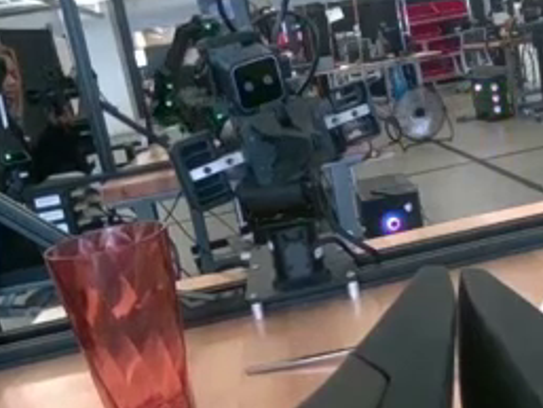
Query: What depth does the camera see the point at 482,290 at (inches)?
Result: About 3.6 in from the camera.
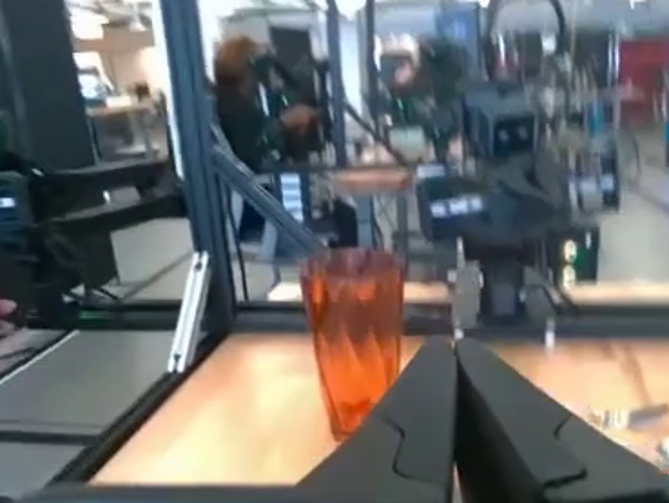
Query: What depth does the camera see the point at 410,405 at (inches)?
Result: About 3.0 in from the camera.
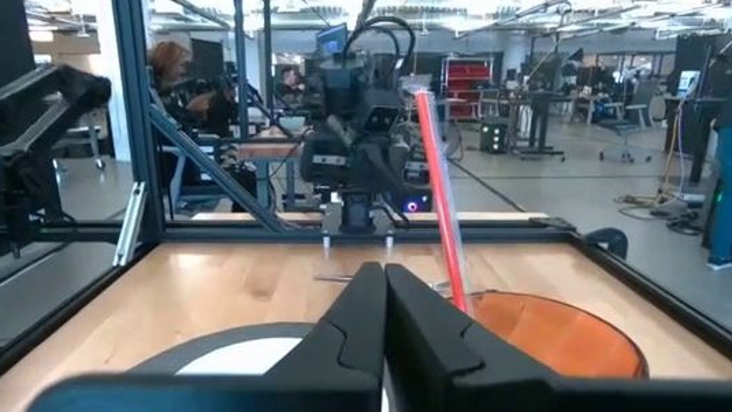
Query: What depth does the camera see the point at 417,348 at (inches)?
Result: About 2.9 in from the camera.
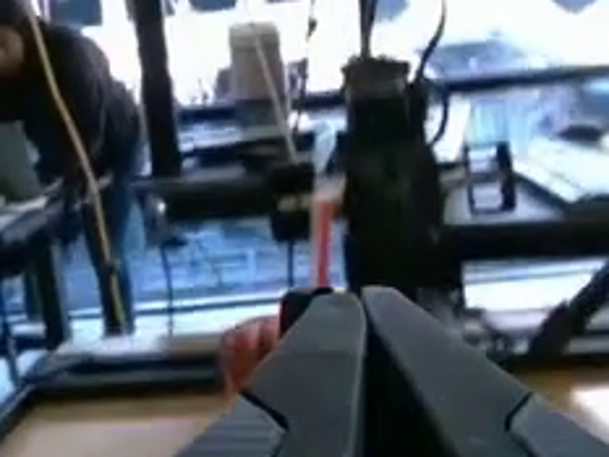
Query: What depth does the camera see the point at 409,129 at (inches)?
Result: About 26.6 in from the camera.
